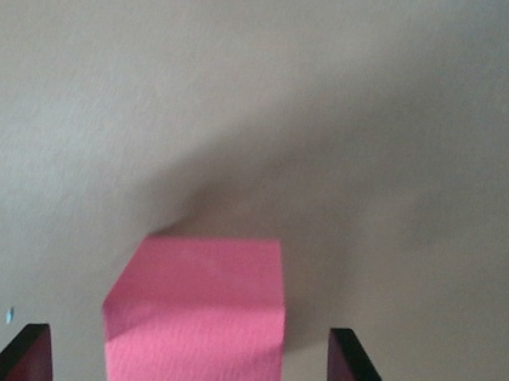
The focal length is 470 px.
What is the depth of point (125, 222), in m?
0.21
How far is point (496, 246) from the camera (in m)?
0.20
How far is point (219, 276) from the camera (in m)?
0.17
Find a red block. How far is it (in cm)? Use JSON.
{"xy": [193, 357], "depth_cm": 15.6}
